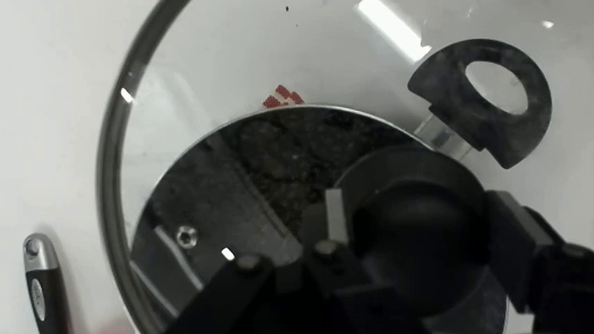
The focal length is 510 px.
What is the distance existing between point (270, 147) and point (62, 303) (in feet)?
1.20

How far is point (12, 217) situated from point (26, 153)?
2.53 inches

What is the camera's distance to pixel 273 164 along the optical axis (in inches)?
8.45

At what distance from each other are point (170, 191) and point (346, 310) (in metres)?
0.14

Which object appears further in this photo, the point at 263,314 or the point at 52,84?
the point at 52,84

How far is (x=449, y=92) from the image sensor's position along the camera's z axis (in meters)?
0.29

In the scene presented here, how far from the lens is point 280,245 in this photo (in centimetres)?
21.6

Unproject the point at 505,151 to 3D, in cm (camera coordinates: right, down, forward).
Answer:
(12.4, -0.9, 29.7)

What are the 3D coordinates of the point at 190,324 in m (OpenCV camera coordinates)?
(-0.021, 0.031, 0.100)

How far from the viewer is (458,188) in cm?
15.9

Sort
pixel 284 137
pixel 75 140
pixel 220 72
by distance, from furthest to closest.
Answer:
pixel 75 140 → pixel 220 72 → pixel 284 137

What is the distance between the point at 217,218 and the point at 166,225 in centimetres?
2.3

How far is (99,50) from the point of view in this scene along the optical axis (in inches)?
17.60

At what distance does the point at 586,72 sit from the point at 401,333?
0.37m

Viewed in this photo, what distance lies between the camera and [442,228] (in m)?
0.16

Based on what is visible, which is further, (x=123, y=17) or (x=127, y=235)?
(x=123, y=17)

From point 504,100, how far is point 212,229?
0.18 metres

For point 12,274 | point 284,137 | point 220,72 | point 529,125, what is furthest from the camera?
point 12,274

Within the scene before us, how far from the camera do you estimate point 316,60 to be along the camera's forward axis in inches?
16.40

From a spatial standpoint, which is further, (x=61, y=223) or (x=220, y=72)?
(x=61, y=223)

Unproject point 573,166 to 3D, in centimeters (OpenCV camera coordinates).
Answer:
(22.0, -0.1, 39.3)

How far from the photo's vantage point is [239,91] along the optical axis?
0.43 metres

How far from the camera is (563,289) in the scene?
102 millimetres
